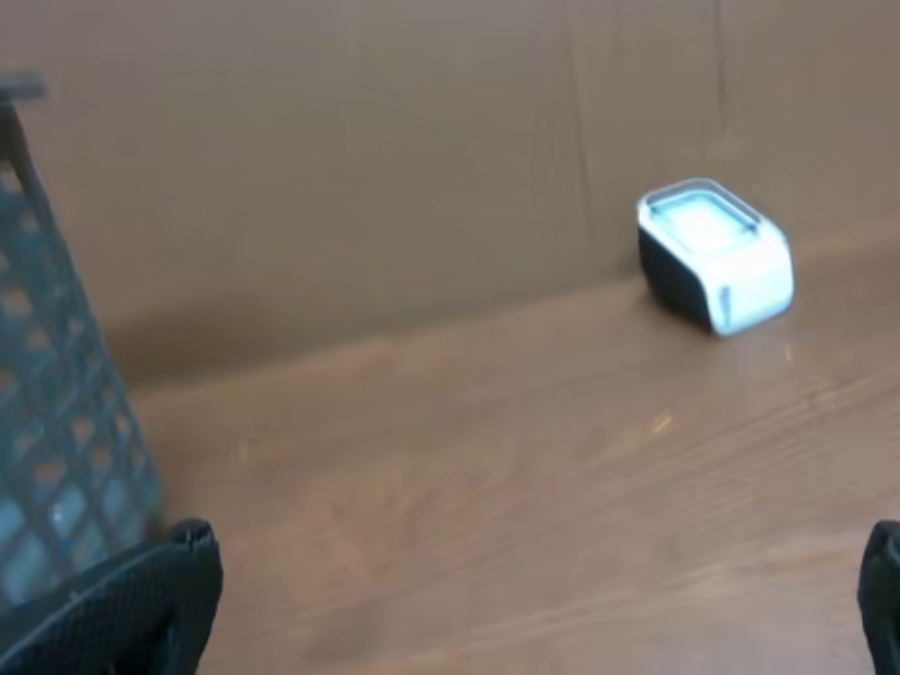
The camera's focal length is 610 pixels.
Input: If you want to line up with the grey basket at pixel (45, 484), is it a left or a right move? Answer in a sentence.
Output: For alignment with the grey basket at pixel (45, 484), the direction of travel is left.
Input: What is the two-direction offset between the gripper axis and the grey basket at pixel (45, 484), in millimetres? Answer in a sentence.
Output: The alignment correction needed for the grey basket at pixel (45, 484) in the gripper's own frame is 227 mm left and 112 mm down.
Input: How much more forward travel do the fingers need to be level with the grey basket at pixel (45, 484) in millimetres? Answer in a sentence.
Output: Depth-wise, along the approach, the grey basket at pixel (45, 484) lies in front of the fingers by 150 mm.
